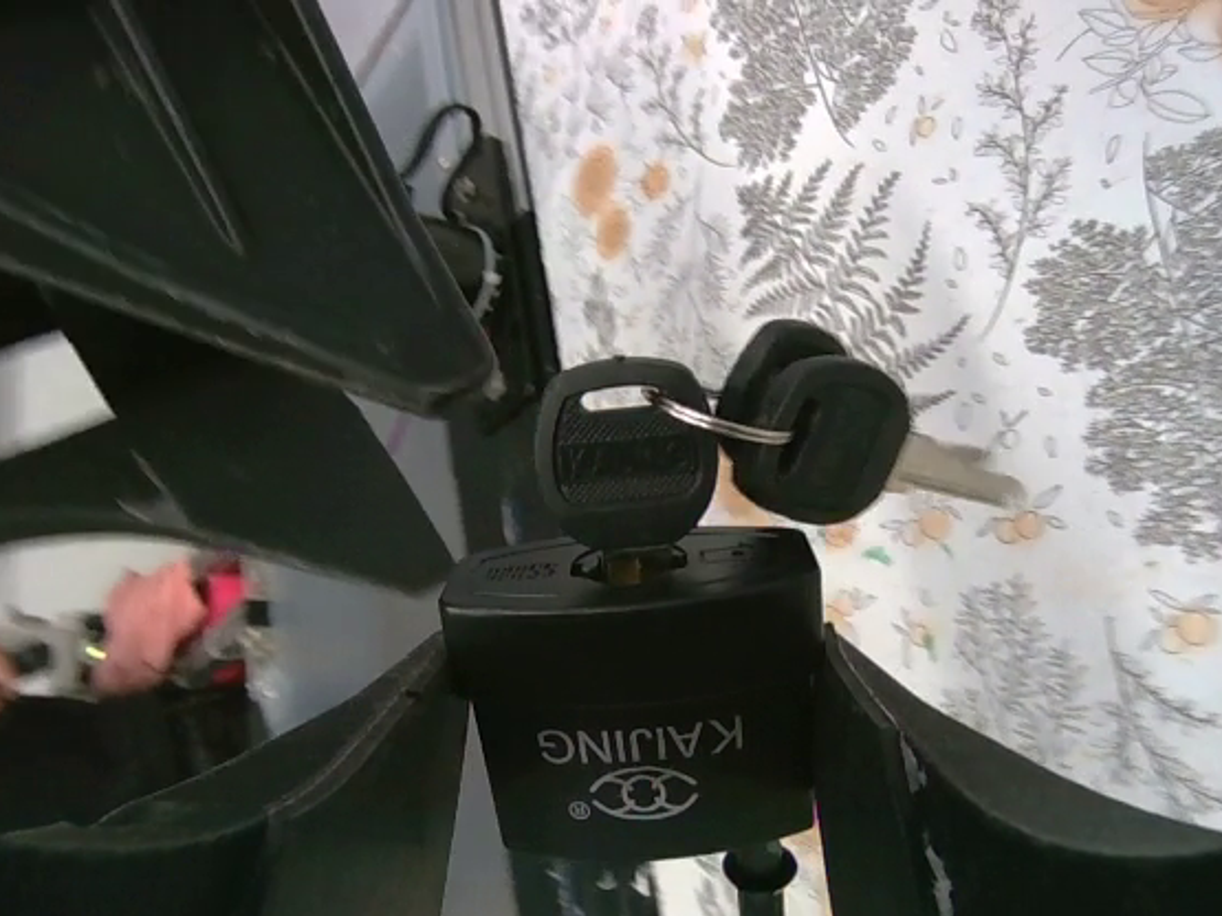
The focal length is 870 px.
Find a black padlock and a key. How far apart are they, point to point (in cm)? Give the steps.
Black padlock: pixel (641, 710), depth ~ 12.6 cm
Key: pixel (628, 474), depth ~ 12.5 cm
Gap across the image ~ 3.4 cm
Depth gap = 12.6 - 12.5 = 0.1 cm
Total distance = sqrt(gap across the image**2 + depth gap**2) = sqrt(3.4**2 + 0.1**2) = 3.4 cm
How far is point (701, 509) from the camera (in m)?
0.127
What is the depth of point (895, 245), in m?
0.346
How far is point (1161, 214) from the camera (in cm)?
27.3
